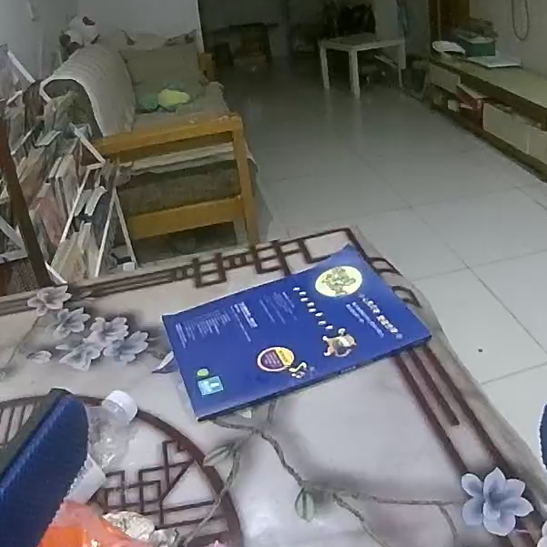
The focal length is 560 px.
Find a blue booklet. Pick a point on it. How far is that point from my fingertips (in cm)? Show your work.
Where the fingertips would meet: pixel (318, 397), depth ≈ 12.9 cm
Blue booklet: pixel (265, 341), depth ≈ 58.9 cm
Forward = object depth - fingertip depth = 58.9 - 12.9 = 46.0 cm
Right of the fingertips ≈ -5.3 cm
Down from the fingertips ≈ 6.8 cm
Total distance = √(forward² + right² + down²) = √(46.0² + (-5.3)² + 6.8²) = 46.8 cm
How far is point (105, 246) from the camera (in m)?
1.650
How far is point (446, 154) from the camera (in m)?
3.137
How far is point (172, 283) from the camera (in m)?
0.728
